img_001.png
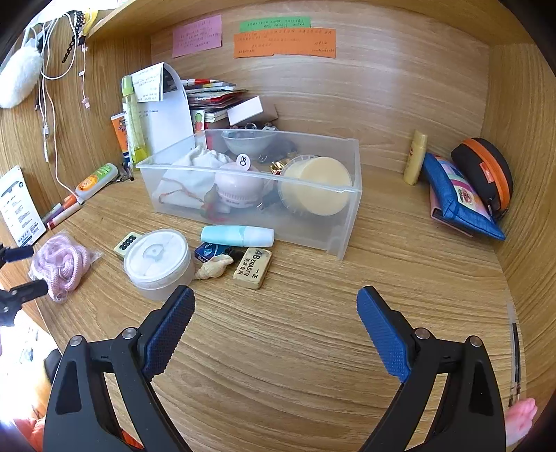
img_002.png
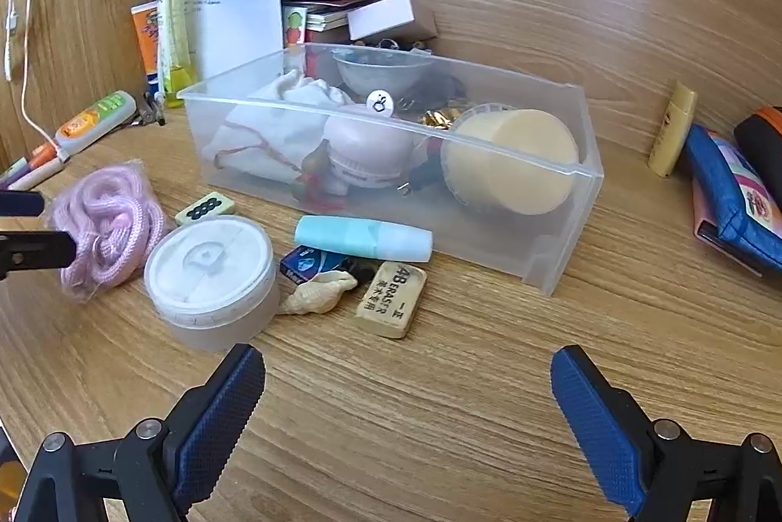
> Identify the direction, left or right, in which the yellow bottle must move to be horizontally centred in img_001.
left
